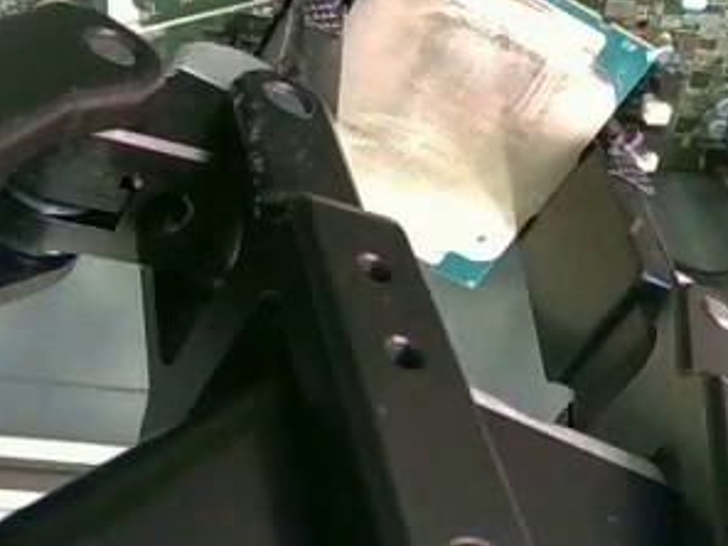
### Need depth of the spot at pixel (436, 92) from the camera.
approx. 13.8 centimeters

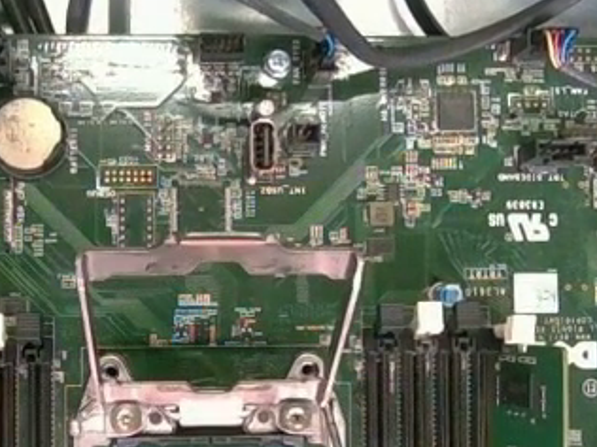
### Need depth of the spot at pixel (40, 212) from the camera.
approx. 20.4 centimeters

